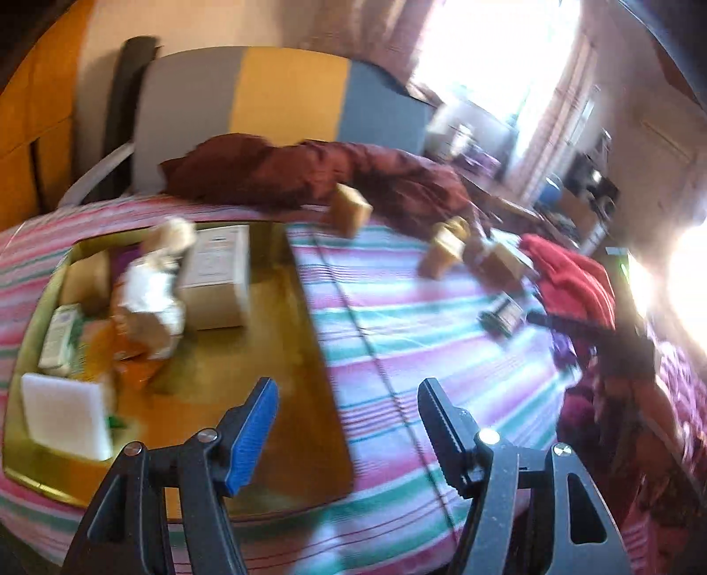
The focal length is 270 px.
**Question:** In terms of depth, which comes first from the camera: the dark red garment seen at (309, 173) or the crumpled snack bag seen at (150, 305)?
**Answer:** crumpled snack bag

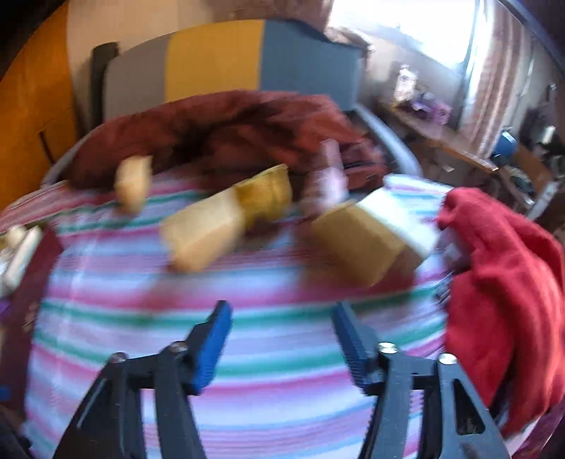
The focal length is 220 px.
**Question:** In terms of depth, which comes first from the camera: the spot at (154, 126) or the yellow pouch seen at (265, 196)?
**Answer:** yellow pouch seen at (265, 196)

